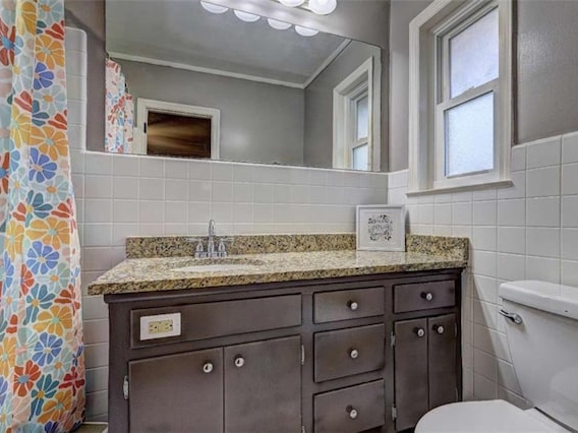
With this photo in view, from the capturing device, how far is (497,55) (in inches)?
55.2

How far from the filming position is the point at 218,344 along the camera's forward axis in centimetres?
102

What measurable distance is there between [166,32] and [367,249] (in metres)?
1.47

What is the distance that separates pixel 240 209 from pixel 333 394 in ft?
2.97

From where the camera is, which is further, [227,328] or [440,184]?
[440,184]

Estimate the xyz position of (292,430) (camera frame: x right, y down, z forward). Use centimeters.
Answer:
(1, 74, 111)

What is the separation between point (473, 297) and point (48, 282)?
170 cm

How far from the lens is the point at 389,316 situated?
4.13 ft

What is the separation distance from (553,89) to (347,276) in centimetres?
98

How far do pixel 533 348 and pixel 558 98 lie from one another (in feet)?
2.77

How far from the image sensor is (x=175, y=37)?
5.05 ft

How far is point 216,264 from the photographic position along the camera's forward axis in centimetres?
143

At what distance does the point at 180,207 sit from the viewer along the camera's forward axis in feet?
4.92

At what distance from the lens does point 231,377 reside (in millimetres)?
1031

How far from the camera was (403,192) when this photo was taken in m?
1.80

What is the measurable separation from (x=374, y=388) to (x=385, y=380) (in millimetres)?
54

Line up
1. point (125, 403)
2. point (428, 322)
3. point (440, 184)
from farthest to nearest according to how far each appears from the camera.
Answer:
point (440, 184)
point (428, 322)
point (125, 403)

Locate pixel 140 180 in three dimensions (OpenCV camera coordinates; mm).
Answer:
(-661, -162, 1447)

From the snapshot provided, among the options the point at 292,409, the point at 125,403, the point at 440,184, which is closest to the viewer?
the point at 125,403

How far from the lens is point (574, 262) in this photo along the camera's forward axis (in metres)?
1.03

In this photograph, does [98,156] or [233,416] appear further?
[98,156]

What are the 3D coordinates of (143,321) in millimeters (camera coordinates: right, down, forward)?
(-422, 307, 942)

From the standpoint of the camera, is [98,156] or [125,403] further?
[98,156]
